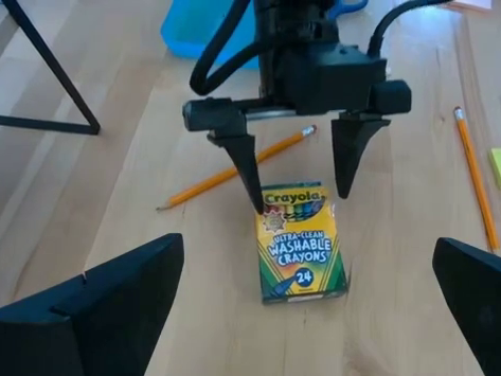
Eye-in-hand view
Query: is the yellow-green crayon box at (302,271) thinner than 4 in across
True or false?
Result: true
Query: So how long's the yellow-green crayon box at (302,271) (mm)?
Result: Probably 105 mm.
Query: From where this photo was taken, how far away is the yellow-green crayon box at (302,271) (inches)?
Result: Its depth is about 11.2 in.
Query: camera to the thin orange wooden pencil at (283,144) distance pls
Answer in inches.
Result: Around 14.7 in.
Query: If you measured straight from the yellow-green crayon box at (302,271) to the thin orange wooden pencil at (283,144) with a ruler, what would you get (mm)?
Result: Around 148 mm, point to point.
